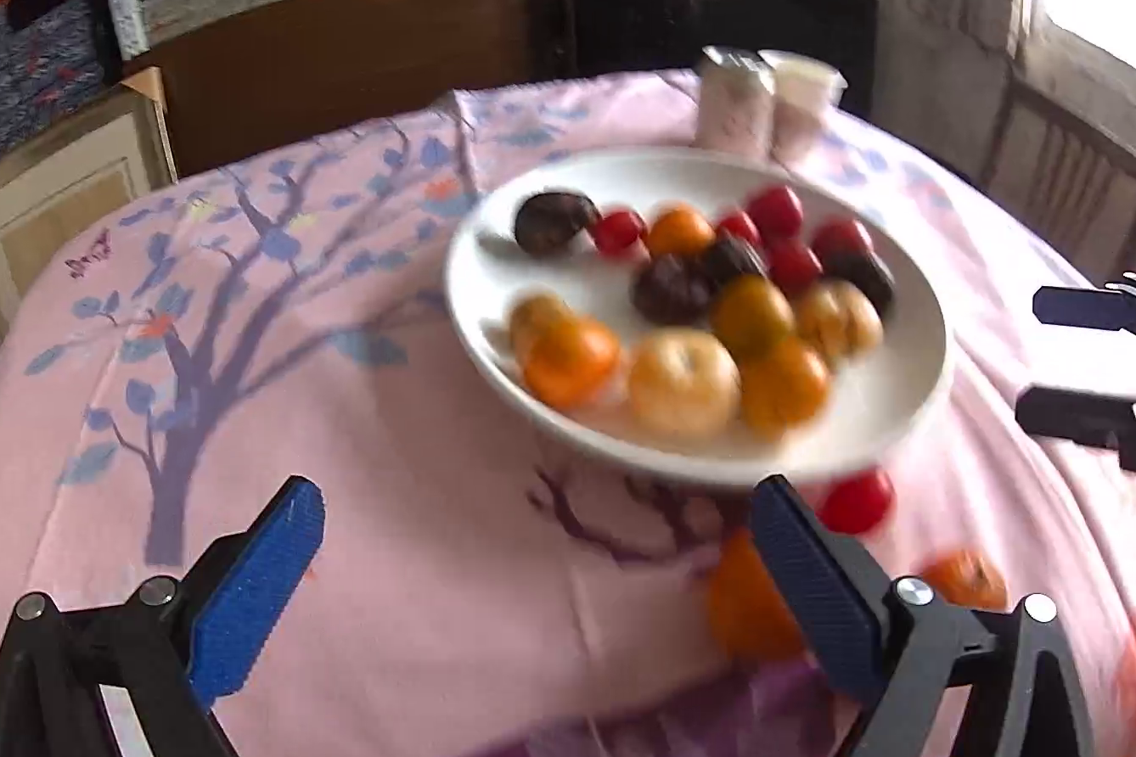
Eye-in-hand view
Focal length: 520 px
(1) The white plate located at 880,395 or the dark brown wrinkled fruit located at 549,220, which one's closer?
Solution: The white plate
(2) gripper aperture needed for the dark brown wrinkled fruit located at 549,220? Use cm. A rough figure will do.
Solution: 4cm
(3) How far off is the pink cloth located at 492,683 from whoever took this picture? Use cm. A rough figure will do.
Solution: 14cm
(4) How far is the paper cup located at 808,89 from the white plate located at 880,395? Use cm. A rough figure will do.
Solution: 27cm
